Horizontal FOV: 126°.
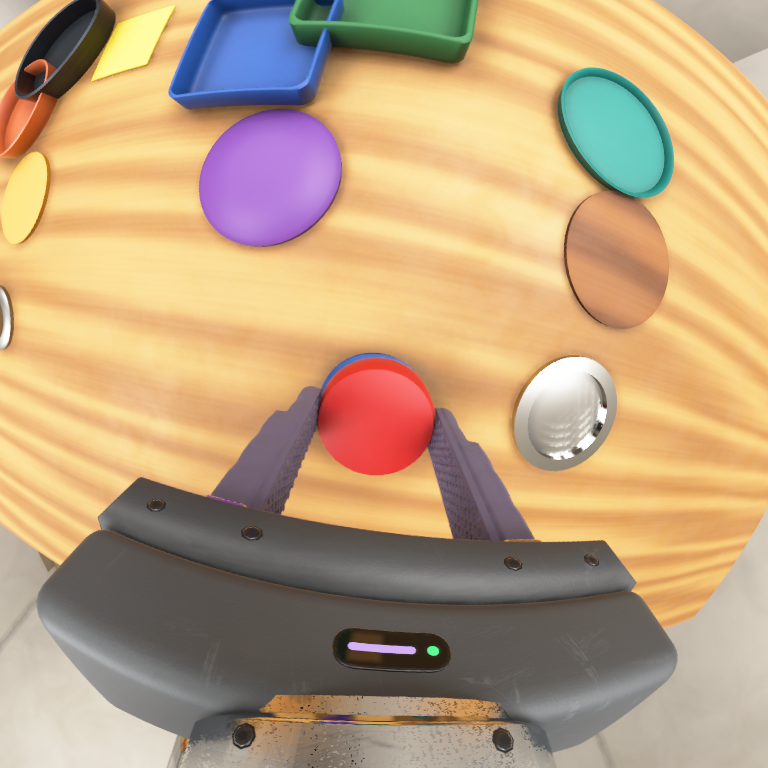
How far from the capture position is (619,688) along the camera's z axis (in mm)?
35

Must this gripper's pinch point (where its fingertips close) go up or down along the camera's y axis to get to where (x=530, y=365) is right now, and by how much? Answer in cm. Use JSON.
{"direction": "up", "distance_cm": 3.2}

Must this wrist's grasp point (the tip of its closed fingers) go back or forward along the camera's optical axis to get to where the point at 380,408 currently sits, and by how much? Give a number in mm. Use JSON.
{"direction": "back", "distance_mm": 22}

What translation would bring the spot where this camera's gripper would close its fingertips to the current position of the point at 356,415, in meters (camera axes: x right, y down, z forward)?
(-0.010, -0.002, -0.021)

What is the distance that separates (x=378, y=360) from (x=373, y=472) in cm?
6.5

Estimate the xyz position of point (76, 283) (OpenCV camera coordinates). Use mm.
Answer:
(-248, -81, 195)

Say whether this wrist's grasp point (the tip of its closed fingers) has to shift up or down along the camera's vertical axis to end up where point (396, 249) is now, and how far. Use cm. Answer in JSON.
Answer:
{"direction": "up", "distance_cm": 10.0}

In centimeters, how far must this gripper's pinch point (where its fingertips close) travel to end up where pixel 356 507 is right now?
8.5

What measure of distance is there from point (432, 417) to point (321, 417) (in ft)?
0.20

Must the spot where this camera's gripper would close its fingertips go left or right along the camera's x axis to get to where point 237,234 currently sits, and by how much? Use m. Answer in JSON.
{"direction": "left", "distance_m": 0.084}

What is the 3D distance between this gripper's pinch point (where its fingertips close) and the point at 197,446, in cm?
14.1

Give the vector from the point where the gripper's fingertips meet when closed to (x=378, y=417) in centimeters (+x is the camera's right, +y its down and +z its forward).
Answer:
(0.2, -0.1, -2.0)

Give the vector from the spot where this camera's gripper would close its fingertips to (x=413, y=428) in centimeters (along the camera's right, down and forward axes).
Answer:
(2.1, 0.5, -1.8)

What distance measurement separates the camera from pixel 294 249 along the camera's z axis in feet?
0.64

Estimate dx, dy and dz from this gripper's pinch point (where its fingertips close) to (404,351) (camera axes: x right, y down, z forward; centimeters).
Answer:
(1.8, -4.0, 0.8)

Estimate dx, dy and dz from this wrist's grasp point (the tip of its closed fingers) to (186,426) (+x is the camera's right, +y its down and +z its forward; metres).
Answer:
(-0.142, 0.012, 0.022)

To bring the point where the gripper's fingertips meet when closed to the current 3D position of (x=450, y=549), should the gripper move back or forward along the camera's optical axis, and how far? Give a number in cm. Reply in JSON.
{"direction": "back", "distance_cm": 13.5}

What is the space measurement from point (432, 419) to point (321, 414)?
6.1 cm

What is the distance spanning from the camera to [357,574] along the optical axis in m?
0.06

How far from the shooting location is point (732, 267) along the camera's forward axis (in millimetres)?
193
